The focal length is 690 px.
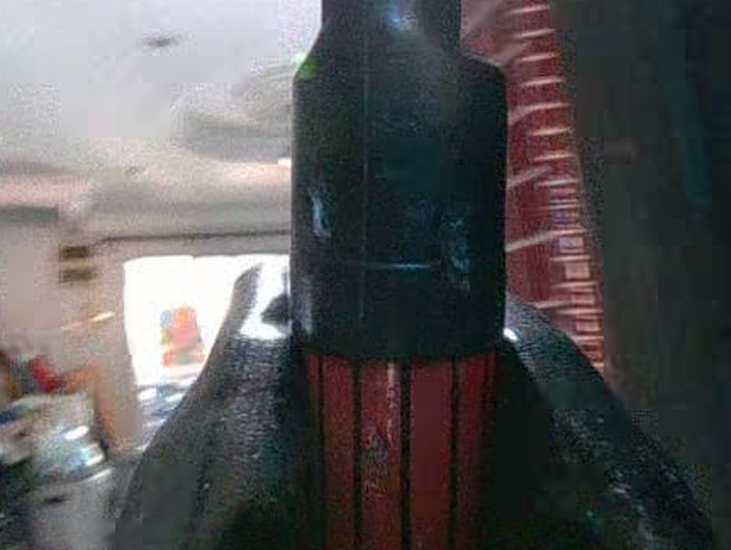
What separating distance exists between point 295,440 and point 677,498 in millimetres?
33

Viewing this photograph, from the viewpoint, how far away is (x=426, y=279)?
0.209ft

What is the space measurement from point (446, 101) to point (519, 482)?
36 millimetres

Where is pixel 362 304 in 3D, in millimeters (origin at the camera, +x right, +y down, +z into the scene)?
(0, 3, 65)

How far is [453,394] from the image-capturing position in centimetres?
6.7

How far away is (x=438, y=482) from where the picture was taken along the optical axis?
6.9 cm

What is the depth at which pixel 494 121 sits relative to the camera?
6.5 centimetres

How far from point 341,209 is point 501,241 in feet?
0.052

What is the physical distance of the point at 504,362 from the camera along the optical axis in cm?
7.0

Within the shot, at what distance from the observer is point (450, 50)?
0.063 meters

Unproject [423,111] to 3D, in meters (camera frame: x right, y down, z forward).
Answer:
(0.005, -0.015, 0.061)

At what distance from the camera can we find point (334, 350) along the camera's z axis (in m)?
0.067

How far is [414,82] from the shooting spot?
0.061 m

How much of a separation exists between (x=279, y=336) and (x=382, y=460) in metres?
0.016

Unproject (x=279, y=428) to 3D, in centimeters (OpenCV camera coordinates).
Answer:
(-0.8, 1.4, 6.1)

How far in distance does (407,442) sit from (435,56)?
0.036m

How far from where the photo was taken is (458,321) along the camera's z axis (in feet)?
0.215
